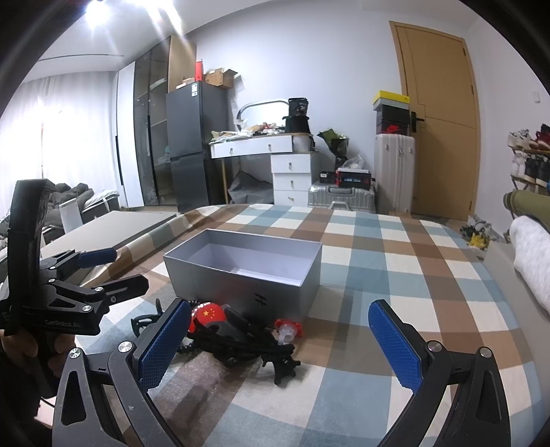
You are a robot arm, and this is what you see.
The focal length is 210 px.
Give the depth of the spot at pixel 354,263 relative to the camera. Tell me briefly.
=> About 33.0 cm from the camera.
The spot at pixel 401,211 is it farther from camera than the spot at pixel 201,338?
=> yes
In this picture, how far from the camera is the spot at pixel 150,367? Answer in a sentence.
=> That's 5.8 cm.
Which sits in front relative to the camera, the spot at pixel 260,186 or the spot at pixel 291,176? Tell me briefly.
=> Should be the spot at pixel 291,176.
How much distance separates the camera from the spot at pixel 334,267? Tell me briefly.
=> Close to 32.3 cm.
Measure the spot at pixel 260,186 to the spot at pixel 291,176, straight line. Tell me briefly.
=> Approximately 49.9 cm.
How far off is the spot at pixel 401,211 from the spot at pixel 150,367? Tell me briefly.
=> Close to 167.4 cm.
